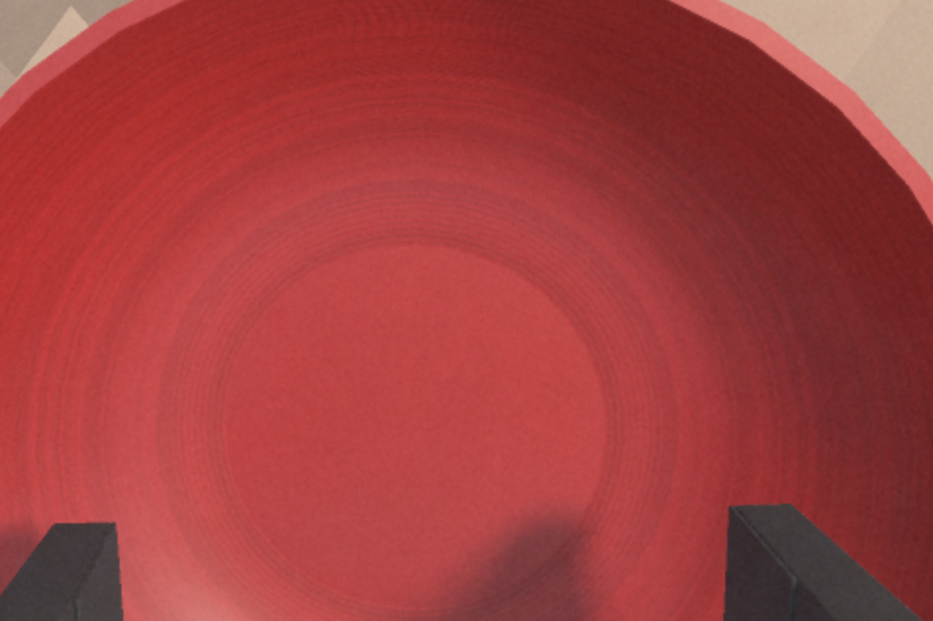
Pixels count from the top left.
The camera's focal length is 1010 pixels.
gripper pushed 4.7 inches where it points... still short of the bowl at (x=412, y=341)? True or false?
false
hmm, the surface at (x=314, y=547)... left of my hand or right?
left
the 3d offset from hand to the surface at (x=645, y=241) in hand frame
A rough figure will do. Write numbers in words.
right two inches, then up two inches, then forward one inch
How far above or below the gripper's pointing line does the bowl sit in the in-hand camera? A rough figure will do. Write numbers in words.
up one inch
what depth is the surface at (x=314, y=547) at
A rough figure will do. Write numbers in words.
eight inches
